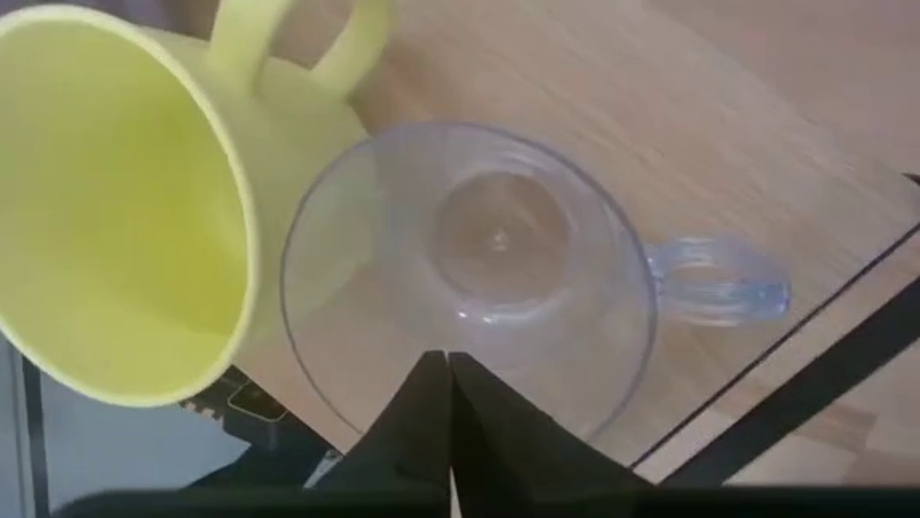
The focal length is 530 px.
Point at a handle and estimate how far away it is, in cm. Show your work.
Location: (718, 303)
Opposite edges: (718, 238), (718, 326)
Span in pixels = 326 - 238 = 88 px
Actual span ≈ 2.9 cm
Distance = focal length * actual span / span in pixels = 530 * 2.9 / 88 = 17.5 cm
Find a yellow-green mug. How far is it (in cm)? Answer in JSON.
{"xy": [138, 141], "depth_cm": 14.6}
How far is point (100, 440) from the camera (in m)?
1.649
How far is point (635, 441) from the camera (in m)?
0.188
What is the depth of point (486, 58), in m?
0.166
